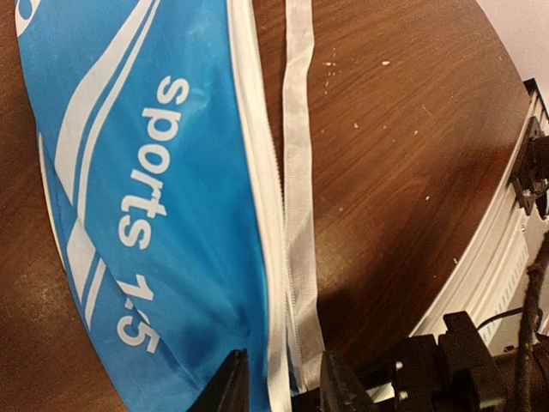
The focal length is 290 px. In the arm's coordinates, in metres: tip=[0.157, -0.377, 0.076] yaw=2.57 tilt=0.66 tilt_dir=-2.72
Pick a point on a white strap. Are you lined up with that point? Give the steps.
White strap: pixel (305, 343)
Where the gripper would land if it went straight down: (253, 335)
Error right in the image ≈ 0.042 m
Error up in the image ≈ -0.018 m
Image right, in the arm's axes = (cos(yaw), sin(yaw)) = (cos(2.57), sin(2.57)) = (-0.841, 0.541)
Image up, in the arm's axes = (-sin(yaw), cos(yaw)) = (-0.541, -0.841)
Move = error right · image right + error up · image up = 0.042 · (-0.841, 0.541) + (-0.018) · (-0.541, -0.841) = (-0.026, 0.038) m
New position = tip + move = (0.157, -0.377) + (-0.026, 0.038) = (0.131, -0.339) m
Distance to move = √((-0.026)² + 0.038²) = 0.046 m
Lined up (within 0.02 m)? 0.046 ≥ 0.02, so no
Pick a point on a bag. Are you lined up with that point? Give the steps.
Bag: pixel (146, 87)
Where the gripper would land if it went straight down: (253, 335)
Error right in the image ≈ -0.057 m
Error up in the image ≈ 0.113 m
Image right, in the arm's axes = (cos(yaw), sin(yaw)) = (cos(2.57), sin(2.57)) = (-0.841, 0.541)
Image up, in the arm's axes = (-sin(yaw), cos(yaw)) = (-0.541, -0.841)
Move = error right · image right + error up · image up = -0.057 · (-0.841, 0.541) + 0.113 · (-0.541, -0.841) = (-0.013, -0.126) m
New position = tip + move = (0.157, -0.377) + (-0.013, -0.126) = (0.144, -0.503) m
Distance to move = √((-0.013)² + (-0.126)²) = 0.127 m
Lined up (within 0.02 m)? 0.127 ≥ 0.02, so no
